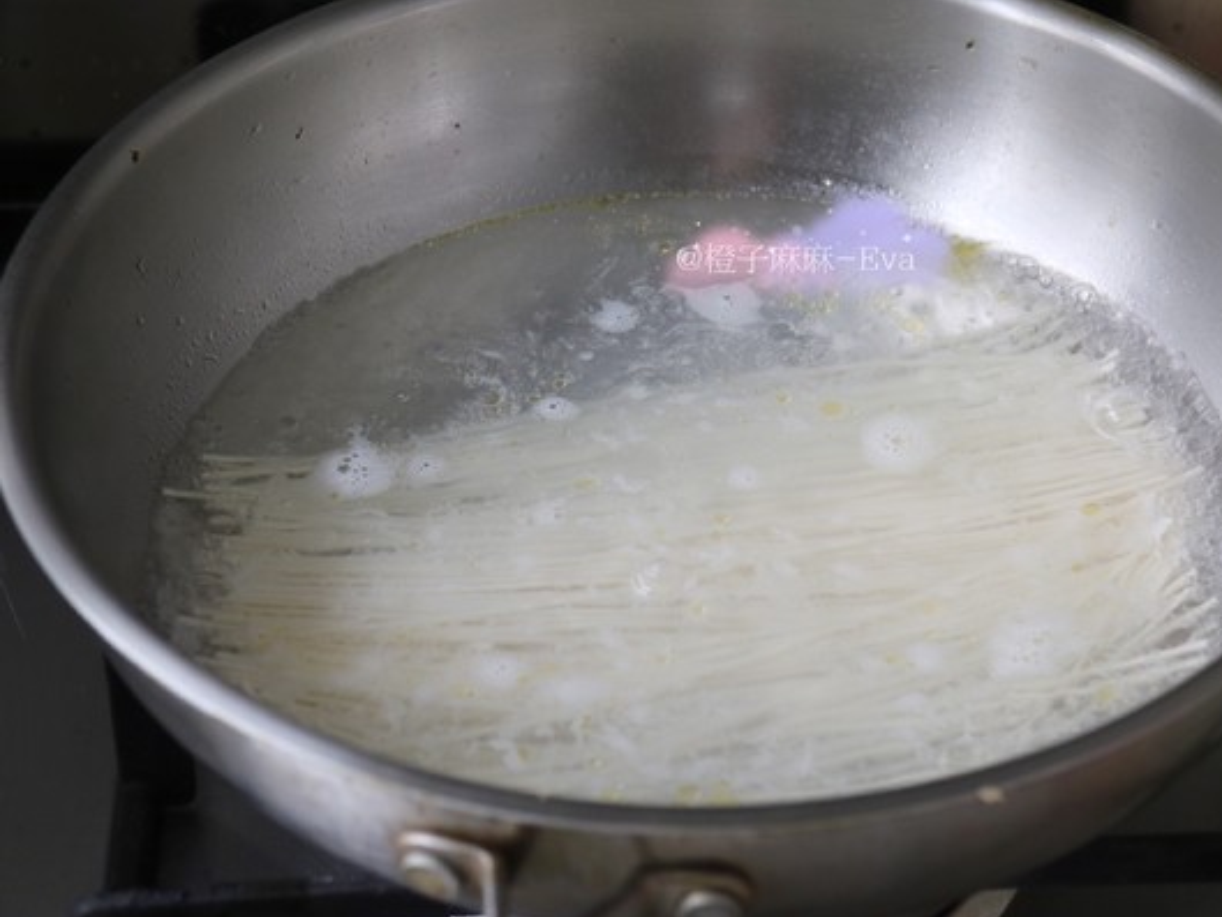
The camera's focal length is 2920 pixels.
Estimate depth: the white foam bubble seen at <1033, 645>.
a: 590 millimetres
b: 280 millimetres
a

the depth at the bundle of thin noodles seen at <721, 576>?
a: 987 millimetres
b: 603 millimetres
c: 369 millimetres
b

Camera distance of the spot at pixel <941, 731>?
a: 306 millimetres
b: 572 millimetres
b

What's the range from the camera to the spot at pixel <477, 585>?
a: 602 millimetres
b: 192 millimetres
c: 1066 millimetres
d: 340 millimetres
a

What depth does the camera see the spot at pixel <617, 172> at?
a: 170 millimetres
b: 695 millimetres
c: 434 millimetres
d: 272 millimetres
b

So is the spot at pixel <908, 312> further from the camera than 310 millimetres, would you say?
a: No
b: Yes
b

